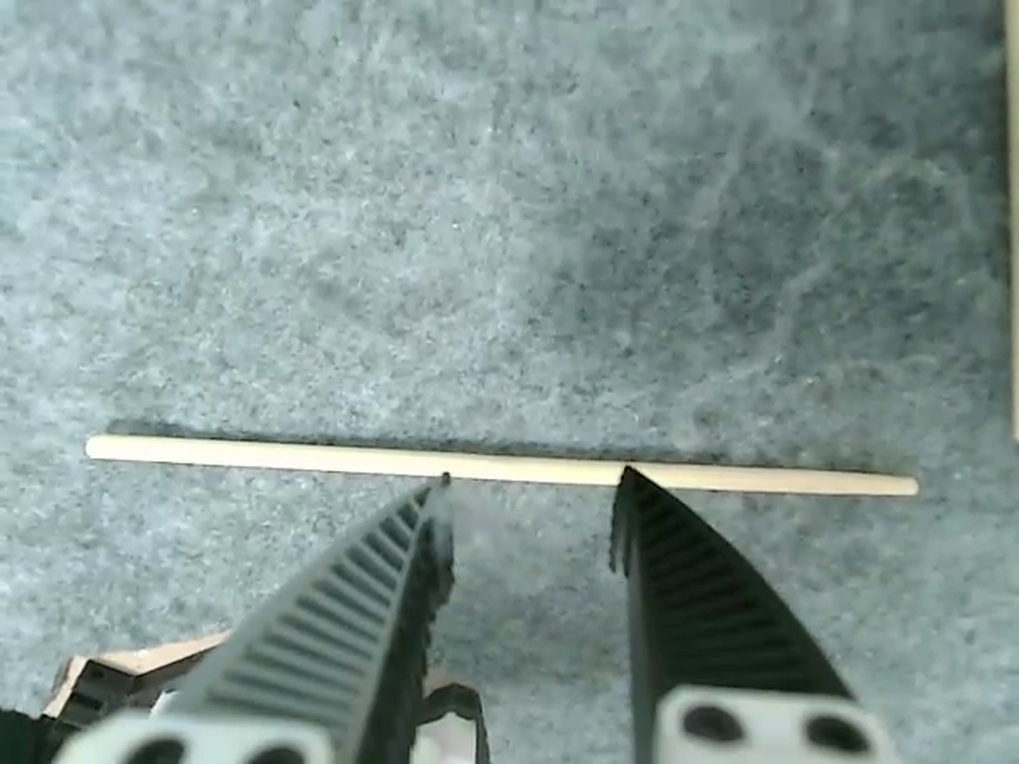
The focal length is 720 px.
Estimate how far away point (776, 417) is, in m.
0.167
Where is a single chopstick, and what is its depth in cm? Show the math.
Position in the image: (478, 462)
Edges: (86, 446), (918, 489)
Span in pixels = √((918 - 86)² + (489 - 446)²) = 833 px
Real span ≈ 20.0 cm
Depth = focal length · real span / span in pixels = 720 · 20.0 / 833 = 17.3 cm
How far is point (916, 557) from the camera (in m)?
0.189
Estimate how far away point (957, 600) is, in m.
0.197
